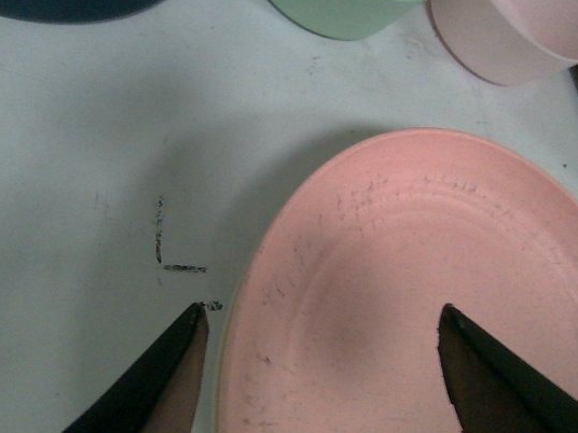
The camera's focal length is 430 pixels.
is the camera less than 10 in away from the pink plate at (x=415, y=296)
Write 1 for yes and 0 for no.

1

What's the distance from my viewpoint to the spot at pixel (x=519, y=175)? (Unit: inches)

About 8.7 in from the camera.

Which of these is closer to the viewer: the spot at pixel (x=190, y=157) or the spot at pixel (x=526, y=170)?

The spot at pixel (x=190, y=157), it seems.

How far off is the spot at pixel (x=139, y=101) from whoever took this picture? (Unit: inches)

7.3 in from the camera.

camera to the spot at pixel (x=472, y=344) distance pls
(Unit: inches)

It's about 3.4 in away.

Would the spot at pixel (x=316, y=364) be farther from the viewpoint than the spot at pixel (x=265, y=72)? Write 1 for yes and 0 for no.

0

If you measured straight from the pink plate at (x=415, y=296) to the spot at pixel (x=190, y=157) with a ruler, what would you get? (Unit: inches)

The distance is about 4.6 in.

